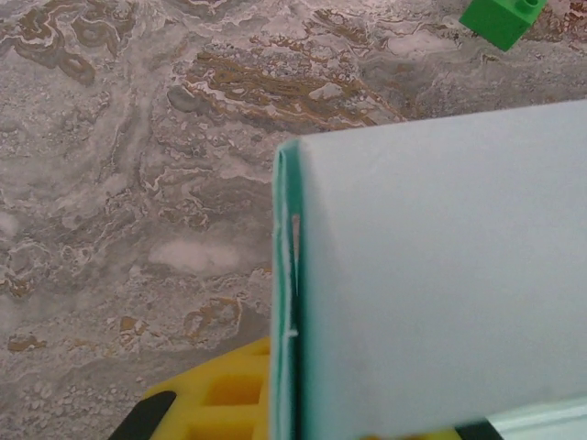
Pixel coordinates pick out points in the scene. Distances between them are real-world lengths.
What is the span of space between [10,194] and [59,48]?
71 mm

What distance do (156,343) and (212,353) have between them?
0.020 metres

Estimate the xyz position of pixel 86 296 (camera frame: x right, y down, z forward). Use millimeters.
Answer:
(-77, 28, 130)

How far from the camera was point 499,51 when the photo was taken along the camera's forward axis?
0.196m

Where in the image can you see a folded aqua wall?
[431,275]

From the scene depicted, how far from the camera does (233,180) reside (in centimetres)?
15.1

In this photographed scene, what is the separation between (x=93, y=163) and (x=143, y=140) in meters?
0.022

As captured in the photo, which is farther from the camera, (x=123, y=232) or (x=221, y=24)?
(x=221, y=24)

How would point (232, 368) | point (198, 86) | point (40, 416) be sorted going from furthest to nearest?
point (198, 86) → point (40, 416) → point (232, 368)

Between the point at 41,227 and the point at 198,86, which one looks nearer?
the point at 41,227

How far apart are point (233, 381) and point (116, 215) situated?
0.096m

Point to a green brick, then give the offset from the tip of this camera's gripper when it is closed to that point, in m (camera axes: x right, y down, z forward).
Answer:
[503, 18], offset (0.105, -0.140, 0.092)

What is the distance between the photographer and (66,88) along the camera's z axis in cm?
15.3

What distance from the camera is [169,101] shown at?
158mm

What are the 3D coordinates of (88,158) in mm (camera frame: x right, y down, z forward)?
(-85, -25, 145)

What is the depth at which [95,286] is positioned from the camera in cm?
13.1

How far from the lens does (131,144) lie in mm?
150

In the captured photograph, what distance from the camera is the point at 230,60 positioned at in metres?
0.170

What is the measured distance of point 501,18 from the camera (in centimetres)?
18.5
